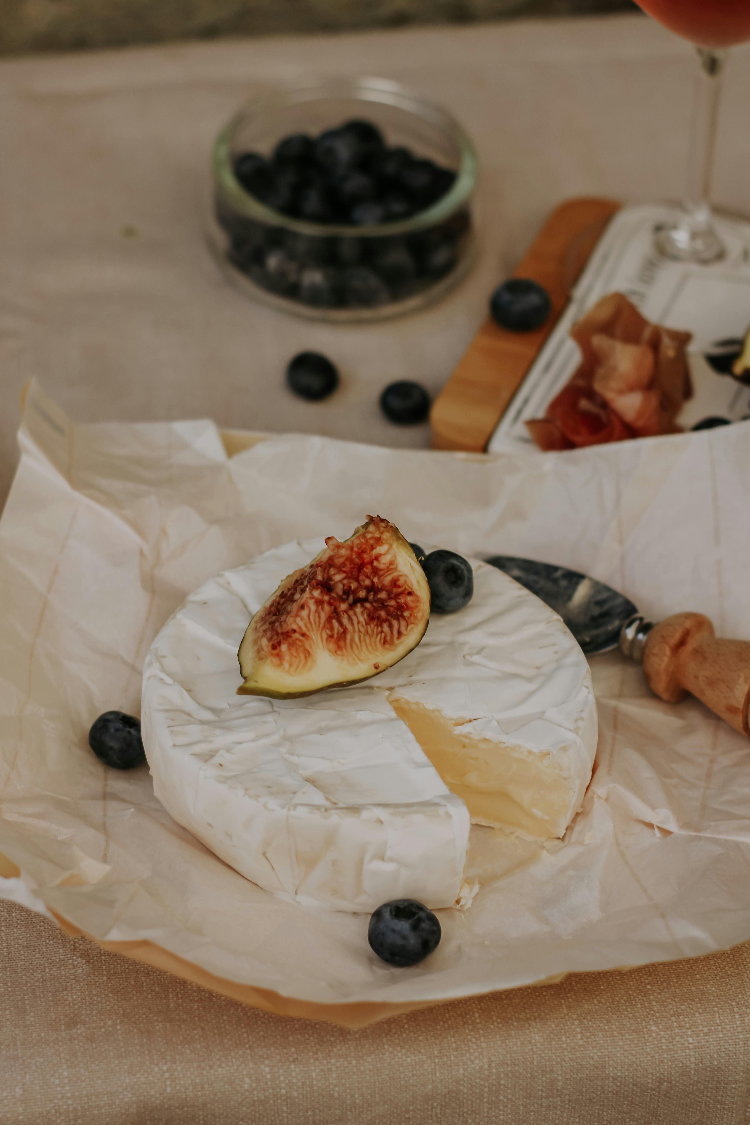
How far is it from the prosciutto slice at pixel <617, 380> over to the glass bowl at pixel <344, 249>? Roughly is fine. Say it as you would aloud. One hundred four millimetres.
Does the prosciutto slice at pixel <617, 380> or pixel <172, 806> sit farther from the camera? The prosciutto slice at pixel <617, 380>.
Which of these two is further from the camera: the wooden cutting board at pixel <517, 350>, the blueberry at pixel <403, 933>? The wooden cutting board.
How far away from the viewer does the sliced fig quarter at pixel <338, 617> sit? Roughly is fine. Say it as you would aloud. Three hundred ninety-seven millimetres.
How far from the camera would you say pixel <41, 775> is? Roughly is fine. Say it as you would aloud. Three hundred eighty-eight millimetres.
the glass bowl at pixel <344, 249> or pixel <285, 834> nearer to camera Pixel <285, 834>.
